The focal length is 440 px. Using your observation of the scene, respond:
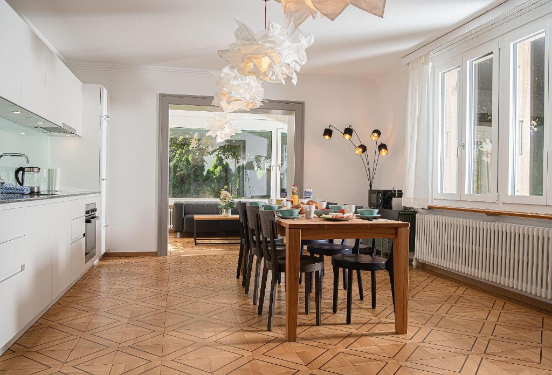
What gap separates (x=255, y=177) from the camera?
1009 cm

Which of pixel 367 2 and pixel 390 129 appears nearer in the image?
pixel 367 2

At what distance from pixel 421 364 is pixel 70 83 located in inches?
179

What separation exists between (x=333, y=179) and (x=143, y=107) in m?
3.09

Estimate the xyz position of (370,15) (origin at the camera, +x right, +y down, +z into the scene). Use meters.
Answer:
(0.94, -1.71, 4.40)

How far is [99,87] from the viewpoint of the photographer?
225 inches

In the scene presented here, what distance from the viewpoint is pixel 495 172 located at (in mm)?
4422

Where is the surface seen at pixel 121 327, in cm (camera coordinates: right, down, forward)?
(-110, 99, 314)

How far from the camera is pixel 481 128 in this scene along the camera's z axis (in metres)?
4.70

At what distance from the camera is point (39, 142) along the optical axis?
5262 millimetres

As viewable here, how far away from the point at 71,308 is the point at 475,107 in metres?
4.44

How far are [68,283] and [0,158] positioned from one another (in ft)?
4.53

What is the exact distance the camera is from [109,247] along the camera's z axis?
20.6ft

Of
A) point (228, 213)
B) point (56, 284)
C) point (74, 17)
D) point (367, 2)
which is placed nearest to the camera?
point (367, 2)

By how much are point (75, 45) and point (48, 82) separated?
59.5 inches

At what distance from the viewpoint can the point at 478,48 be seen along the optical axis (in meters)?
4.72

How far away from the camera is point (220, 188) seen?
32.7ft

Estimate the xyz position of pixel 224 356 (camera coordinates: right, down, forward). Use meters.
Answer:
(-0.30, 1.00, 2.62)

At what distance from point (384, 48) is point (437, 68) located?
2.28 feet

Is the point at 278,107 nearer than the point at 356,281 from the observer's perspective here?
No

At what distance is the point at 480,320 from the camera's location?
3.42 meters

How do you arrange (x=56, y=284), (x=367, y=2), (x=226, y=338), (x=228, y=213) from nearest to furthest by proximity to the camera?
(x=367, y=2)
(x=226, y=338)
(x=56, y=284)
(x=228, y=213)

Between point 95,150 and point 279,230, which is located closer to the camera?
point 279,230
